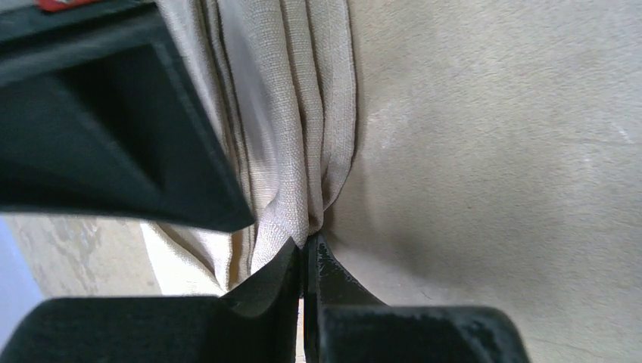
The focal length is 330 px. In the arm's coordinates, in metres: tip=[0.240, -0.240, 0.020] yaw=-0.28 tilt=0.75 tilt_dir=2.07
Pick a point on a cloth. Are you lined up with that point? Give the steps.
Cloth: at (266, 48)
Where the gripper would land if lowered straight down: (320, 231)
Gap right in the picture ≈ -0.012 m
Gap up in the picture ≈ 0.081 m
Picture right, in the arm's axes = (cos(yaw), sin(yaw)) = (cos(-0.28), sin(-0.28)) = (0.961, -0.276)
Picture up, in the arm's axes = (-sin(yaw), cos(yaw)) = (0.276, 0.961)
Move = gap right × picture right + gap up × picture up = -0.012 × (0.961, -0.276) + 0.081 × (0.276, 0.961) = (0.011, 0.081) m
Goal = tip + move = (0.240, -0.240) + (0.011, 0.081) = (0.251, -0.159) m
Length of the move = √(0.011² + 0.081²) = 0.082 m
Lined up (within 0.02 m)? 0.082 ≥ 0.02, so no
